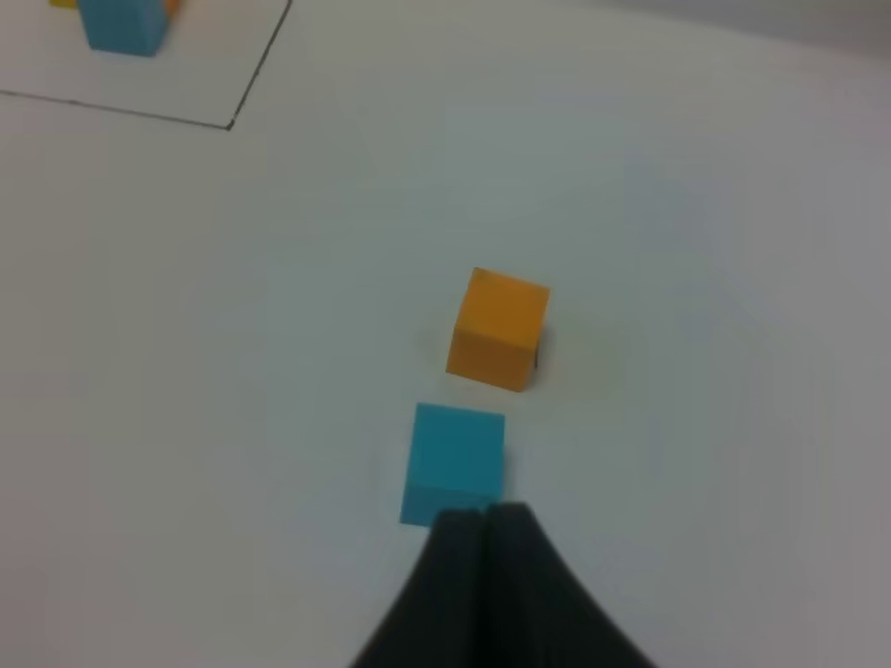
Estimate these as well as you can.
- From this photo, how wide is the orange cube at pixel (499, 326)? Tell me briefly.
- Looks like 3.9cm.
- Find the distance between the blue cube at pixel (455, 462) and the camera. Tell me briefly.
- Its depth is about 35.6cm.
